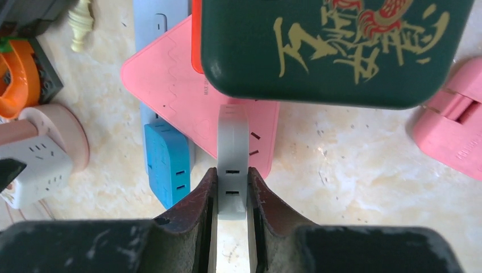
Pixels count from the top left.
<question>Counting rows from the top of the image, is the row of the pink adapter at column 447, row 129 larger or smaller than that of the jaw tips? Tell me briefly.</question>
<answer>The row number is smaller for the pink adapter at column 447, row 129.</answer>
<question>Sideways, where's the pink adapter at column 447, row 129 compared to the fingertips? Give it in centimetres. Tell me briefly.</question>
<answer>My estimate is 12.9 cm right.</answer>
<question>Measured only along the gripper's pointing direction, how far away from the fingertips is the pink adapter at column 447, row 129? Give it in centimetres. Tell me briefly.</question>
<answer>It's 1.8 cm.</answer>
